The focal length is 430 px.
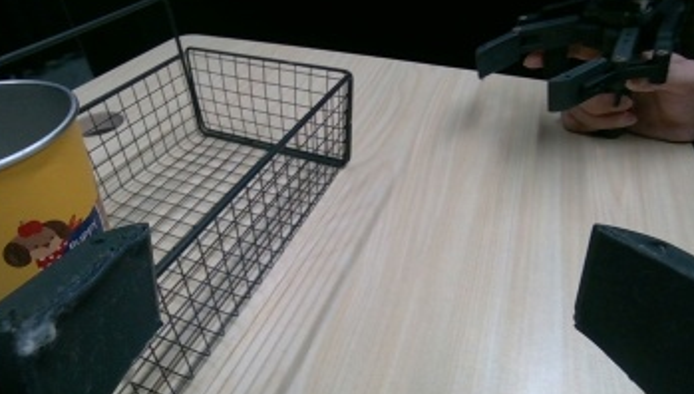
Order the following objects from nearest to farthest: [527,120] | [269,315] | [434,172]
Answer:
[269,315] < [434,172] < [527,120]

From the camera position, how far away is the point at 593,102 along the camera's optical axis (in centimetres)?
35.7

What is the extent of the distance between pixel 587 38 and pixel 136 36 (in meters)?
1.336

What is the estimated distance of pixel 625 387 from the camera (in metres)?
0.208

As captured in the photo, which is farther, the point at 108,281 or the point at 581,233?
the point at 581,233

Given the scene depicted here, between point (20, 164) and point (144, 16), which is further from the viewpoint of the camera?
point (144, 16)

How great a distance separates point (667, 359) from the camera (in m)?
0.071

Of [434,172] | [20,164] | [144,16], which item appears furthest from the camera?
[144,16]

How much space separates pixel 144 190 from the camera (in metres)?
0.324

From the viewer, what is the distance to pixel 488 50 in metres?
0.344

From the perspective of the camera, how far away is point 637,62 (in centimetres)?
28.5

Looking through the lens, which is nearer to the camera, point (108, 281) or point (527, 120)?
point (108, 281)

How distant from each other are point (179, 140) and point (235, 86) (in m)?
0.120

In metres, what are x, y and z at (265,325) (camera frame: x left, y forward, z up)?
(0.045, 0.232, -0.070)

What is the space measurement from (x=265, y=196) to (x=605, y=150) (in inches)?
11.23

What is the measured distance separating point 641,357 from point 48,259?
210mm

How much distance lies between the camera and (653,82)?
0.933 feet

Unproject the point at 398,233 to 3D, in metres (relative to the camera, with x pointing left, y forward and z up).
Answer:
(-0.034, 0.290, -0.025)

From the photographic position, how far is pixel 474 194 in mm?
325

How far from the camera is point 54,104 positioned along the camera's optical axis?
0.664 ft

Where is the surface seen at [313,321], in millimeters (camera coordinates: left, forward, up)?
(19, 234, -68)

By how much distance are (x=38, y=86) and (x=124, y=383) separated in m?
0.149

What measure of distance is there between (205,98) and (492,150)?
287 millimetres
